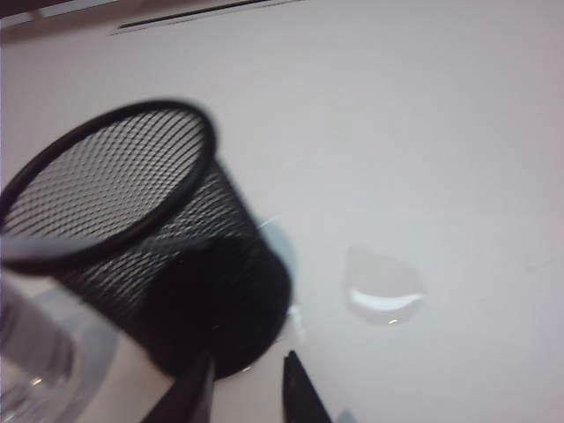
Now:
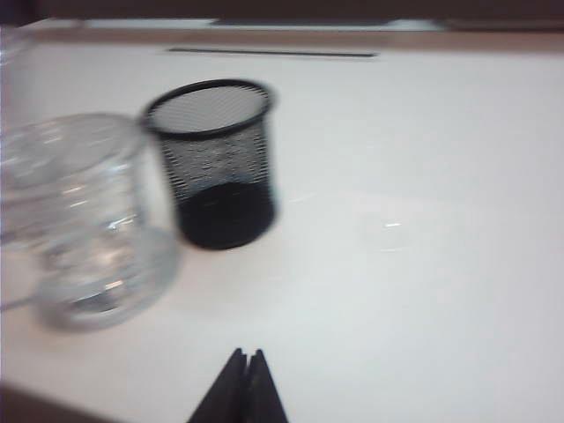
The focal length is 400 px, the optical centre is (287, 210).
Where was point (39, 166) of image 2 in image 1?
out of view
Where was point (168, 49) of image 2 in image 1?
[118, 27]
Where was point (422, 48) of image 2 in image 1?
out of view
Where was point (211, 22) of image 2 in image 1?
out of view
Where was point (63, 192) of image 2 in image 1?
out of view
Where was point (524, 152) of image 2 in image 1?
out of view
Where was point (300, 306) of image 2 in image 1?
out of view
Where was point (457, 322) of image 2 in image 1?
out of view
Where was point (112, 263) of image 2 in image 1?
out of view
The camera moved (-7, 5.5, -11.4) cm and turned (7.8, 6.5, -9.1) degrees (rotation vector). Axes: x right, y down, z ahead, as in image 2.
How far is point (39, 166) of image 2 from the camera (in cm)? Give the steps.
Same point in image 1: out of view, so can't triangulate
Depth by eye ≈ 21.3 cm
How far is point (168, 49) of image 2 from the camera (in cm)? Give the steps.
Same point in image 1: (118, 27)
Lens distortion: small
With the camera's turn undone = (118, 27) rotated by (-7.8, -6.5, 9.1) degrees = (101, 55)
Disparity in x = 101 − 168 = -67 px
Pixels from centre = 101 − 287 = -186 px
Depth = (focal length × move right − pixels from centre × move ahead) / disparity = (400 × (-7) − (-186) × (-11.4)) / (-67) = (-2800 − 2120.4) / (-67) = -4920.4 / (-67) = 73.4 cm
